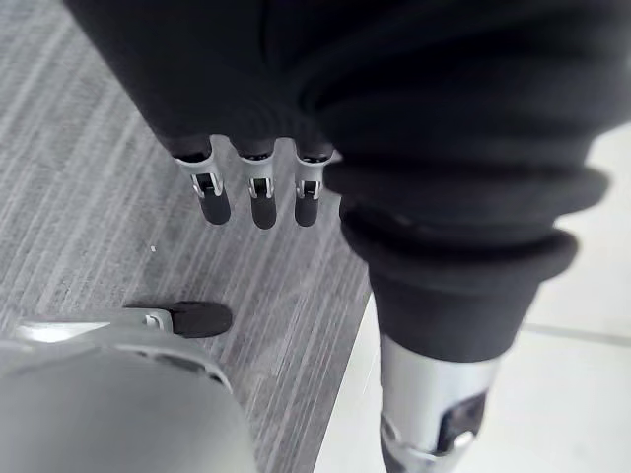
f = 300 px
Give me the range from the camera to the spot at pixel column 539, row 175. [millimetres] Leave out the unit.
51
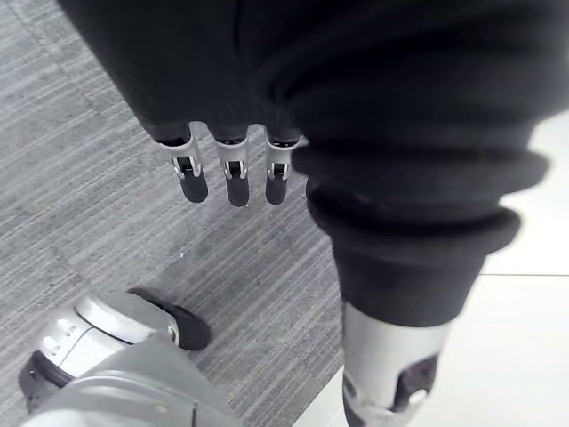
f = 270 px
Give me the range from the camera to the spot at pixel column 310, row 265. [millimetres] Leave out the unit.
614
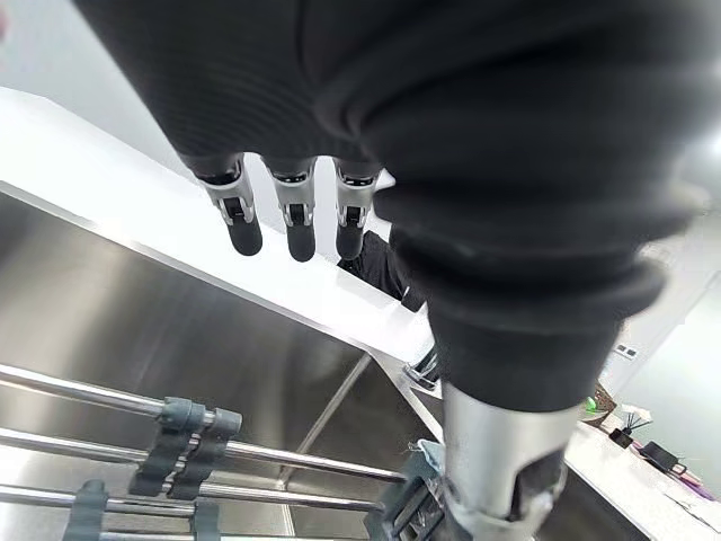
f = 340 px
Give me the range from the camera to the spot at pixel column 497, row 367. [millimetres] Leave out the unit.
66
